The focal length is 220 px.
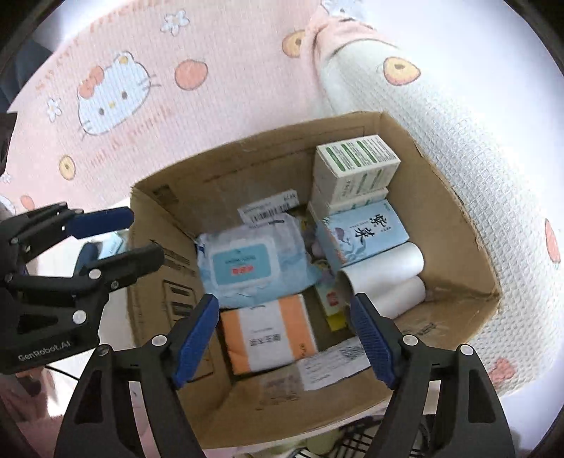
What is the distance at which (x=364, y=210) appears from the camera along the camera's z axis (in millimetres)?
249

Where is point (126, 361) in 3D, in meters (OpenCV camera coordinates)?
(-0.060, 0.048, 0.057)

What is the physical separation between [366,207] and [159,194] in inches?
9.49

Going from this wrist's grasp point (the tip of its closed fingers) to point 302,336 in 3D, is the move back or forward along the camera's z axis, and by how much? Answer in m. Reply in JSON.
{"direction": "forward", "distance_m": 0.112}

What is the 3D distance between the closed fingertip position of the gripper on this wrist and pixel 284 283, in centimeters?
15.1

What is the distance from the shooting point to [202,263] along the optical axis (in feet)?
0.93

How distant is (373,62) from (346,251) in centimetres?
25.8

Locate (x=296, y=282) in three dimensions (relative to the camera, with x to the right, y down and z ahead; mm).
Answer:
(19, 61, 280)

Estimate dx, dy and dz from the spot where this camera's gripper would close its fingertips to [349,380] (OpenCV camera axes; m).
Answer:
(0.053, 0.080, 0.012)

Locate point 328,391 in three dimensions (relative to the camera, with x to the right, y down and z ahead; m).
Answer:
(0.037, 0.123, 0.136)

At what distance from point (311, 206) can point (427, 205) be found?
0.15 metres

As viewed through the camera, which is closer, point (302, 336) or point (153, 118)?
point (302, 336)

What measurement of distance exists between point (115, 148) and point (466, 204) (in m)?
0.58

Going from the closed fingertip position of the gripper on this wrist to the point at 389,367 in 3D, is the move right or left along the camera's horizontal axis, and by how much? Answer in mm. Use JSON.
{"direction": "right", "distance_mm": 38}

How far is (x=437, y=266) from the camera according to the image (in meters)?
0.20

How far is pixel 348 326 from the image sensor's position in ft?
0.92

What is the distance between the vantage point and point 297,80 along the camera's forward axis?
34.0 cm

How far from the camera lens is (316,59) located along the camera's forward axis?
0.914 feet

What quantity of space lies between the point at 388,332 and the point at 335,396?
0.308ft

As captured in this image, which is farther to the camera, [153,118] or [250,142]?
[153,118]

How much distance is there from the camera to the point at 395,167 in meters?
0.21

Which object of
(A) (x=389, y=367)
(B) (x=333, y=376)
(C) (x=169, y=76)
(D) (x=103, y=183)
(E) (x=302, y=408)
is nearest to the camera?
(A) (x=389, y=367)

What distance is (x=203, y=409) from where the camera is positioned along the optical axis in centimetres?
13.8

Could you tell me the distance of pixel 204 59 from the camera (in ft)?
0.93

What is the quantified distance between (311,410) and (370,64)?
1.260 ft

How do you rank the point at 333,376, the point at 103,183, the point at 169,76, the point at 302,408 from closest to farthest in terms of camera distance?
1. the point at 302,408
2. the point at 333,376
3. the point at 169,76
4. the point at 103,183

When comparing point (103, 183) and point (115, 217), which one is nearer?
point (115, 217)
